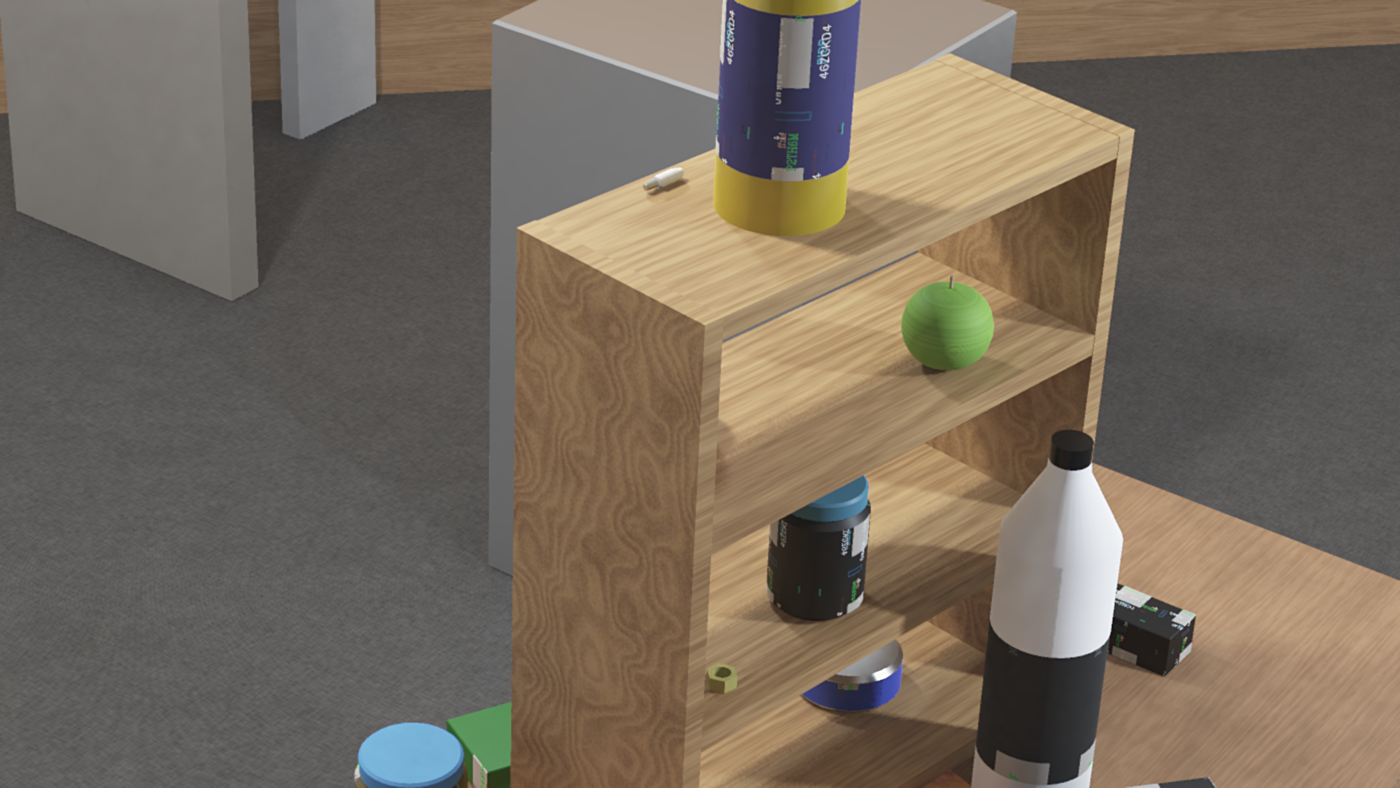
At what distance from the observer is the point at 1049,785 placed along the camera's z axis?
2179mm

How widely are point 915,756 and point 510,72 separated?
1.508 m

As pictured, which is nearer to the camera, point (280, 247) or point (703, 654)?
point (703, 654)

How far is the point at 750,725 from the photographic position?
226.5 centimetres

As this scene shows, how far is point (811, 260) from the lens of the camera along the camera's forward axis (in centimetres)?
189.7

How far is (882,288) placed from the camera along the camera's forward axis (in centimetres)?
220.7

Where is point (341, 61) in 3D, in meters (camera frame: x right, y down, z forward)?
(-0.611, -0.567, 5.030)

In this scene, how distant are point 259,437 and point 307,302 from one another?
1.316 feet

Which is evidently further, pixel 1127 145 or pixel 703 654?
pixel 1127 145

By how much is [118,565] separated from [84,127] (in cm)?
94.1

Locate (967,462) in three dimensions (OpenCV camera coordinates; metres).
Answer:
(0.208, 0.053, 2.300)

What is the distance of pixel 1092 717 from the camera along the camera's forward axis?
7.115 feet

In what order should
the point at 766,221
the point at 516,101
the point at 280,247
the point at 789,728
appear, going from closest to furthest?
the point at 766,221 < the point at 789,728 < the point at 516,101 < the point at 280,247

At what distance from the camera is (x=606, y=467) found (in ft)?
6.352

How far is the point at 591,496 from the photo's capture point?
195.9 cm

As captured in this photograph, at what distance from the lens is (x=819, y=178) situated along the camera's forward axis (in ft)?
6.268

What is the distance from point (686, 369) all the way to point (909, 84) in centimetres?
39.6
